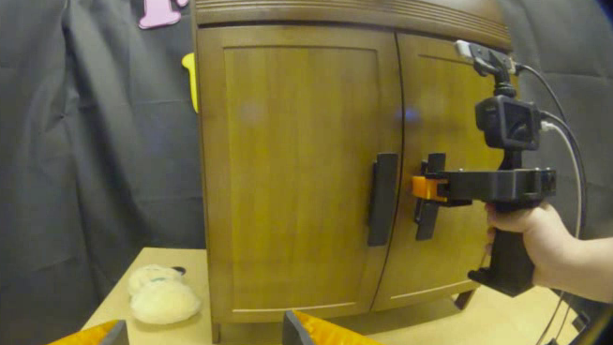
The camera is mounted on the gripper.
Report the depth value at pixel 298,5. 30.5cm.
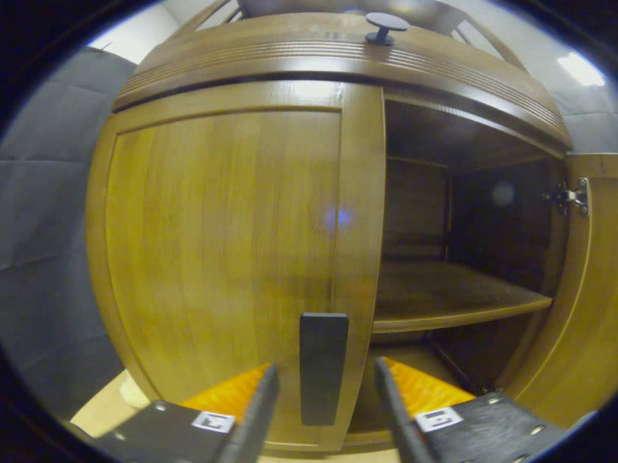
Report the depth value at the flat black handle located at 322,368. 12.5cm.
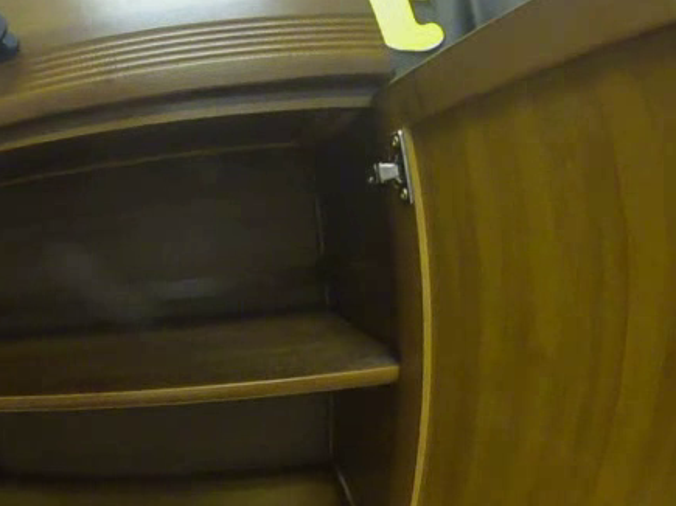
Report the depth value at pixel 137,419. 64.0cm.
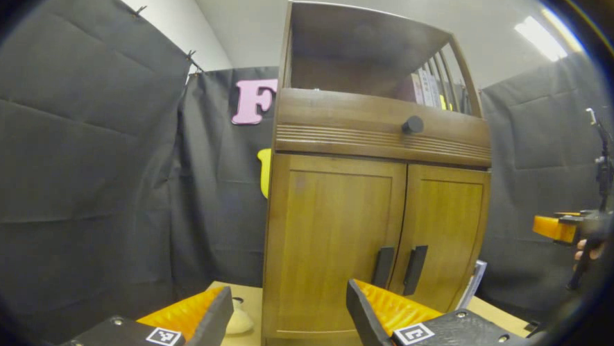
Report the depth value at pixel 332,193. 37.3cm.
